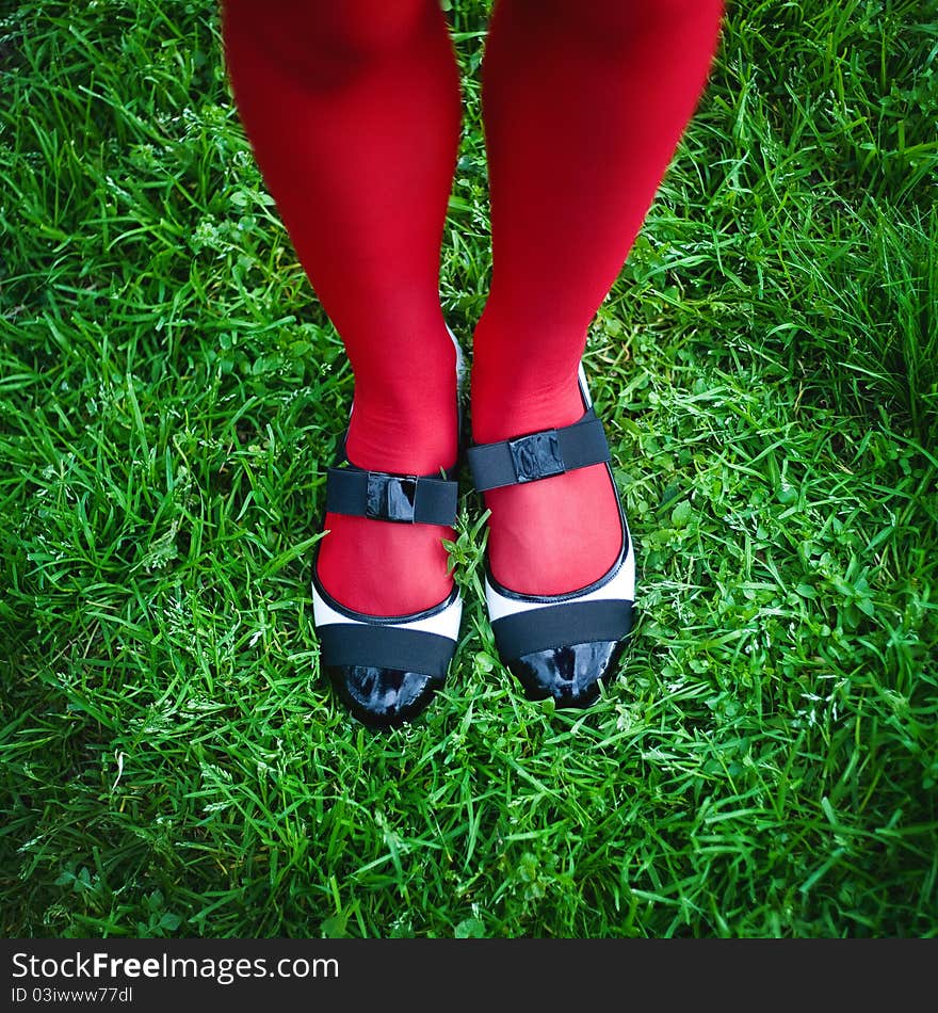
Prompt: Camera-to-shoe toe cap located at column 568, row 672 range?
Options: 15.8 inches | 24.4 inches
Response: 24.4 inches

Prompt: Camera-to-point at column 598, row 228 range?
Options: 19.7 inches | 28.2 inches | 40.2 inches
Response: 19.7 inches

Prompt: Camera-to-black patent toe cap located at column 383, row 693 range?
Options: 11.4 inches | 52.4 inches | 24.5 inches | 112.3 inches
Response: 24.5 inches

